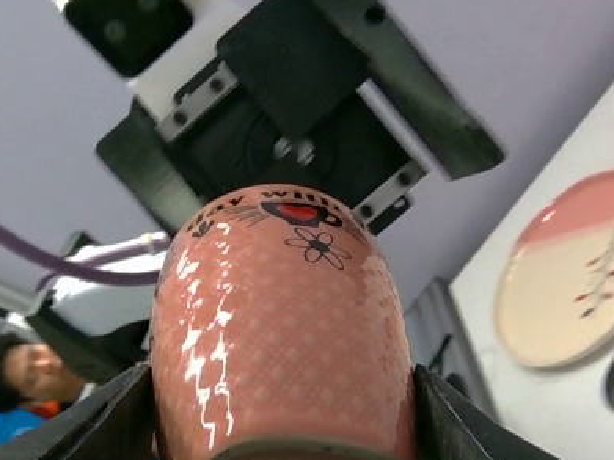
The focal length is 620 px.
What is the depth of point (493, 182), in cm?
78.7
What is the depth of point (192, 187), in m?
0.23
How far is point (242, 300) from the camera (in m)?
0.13
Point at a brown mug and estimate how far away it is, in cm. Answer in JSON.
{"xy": [283, 358], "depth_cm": 11.6}
